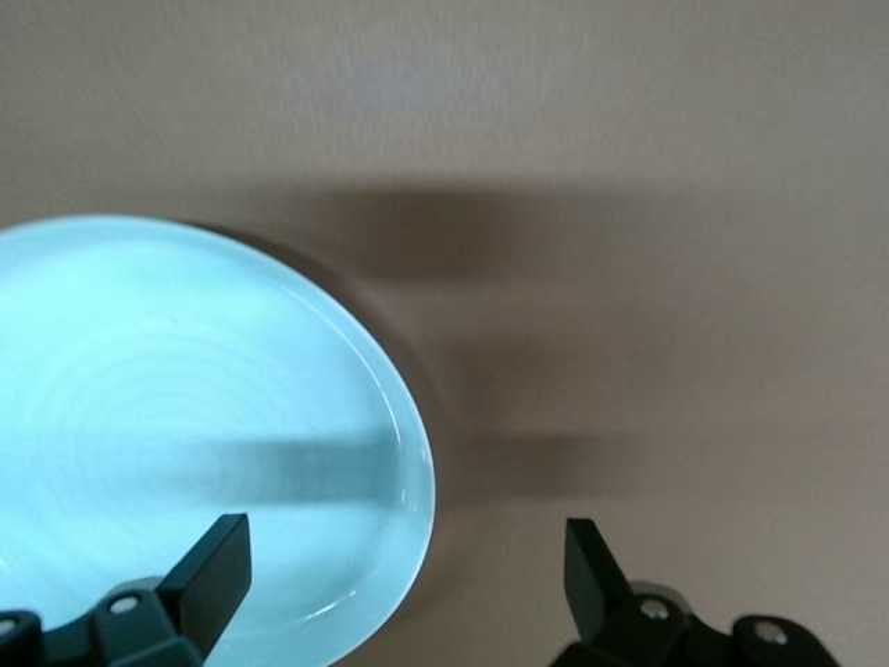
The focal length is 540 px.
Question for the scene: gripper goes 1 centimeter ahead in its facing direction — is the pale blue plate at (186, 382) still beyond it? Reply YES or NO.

YES

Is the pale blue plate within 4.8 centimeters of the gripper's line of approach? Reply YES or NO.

NO

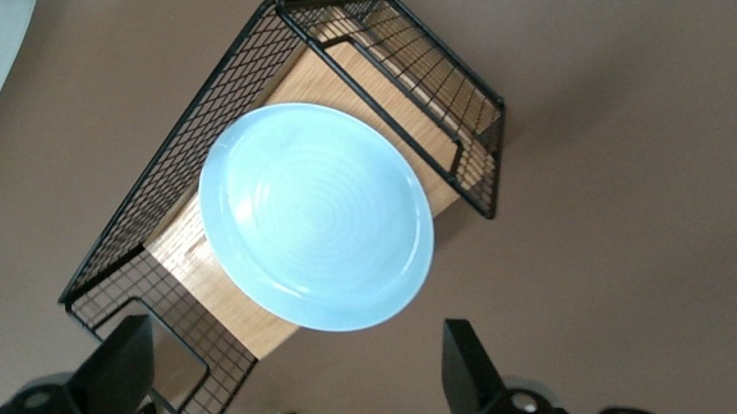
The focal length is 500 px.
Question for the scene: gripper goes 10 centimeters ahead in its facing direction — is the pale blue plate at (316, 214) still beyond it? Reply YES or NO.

YES

